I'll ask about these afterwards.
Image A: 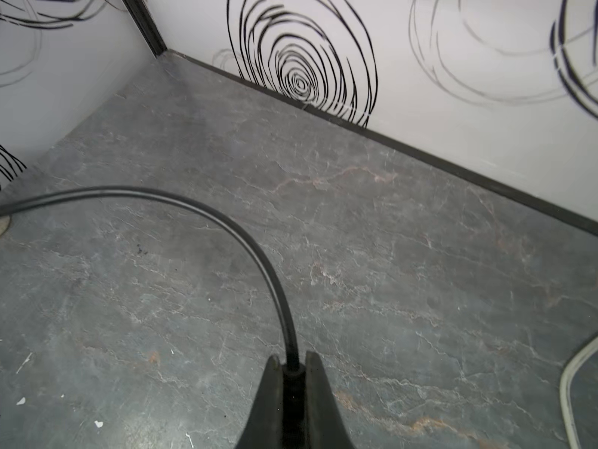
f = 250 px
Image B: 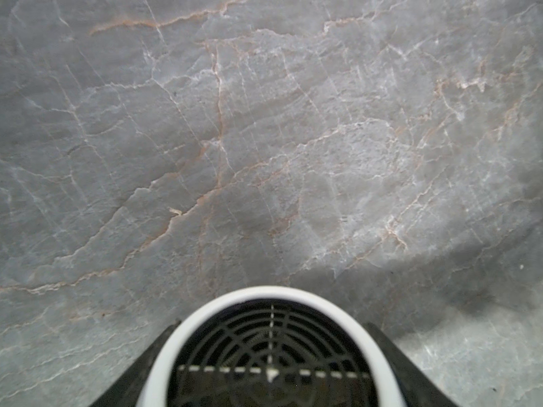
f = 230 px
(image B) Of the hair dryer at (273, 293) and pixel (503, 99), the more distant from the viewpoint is pixel (503, 99).
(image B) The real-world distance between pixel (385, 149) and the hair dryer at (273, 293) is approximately 10.9 centimeters.
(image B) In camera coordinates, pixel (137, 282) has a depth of 11.6 centimeters.
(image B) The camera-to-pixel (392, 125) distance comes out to 14.1 centimeters.
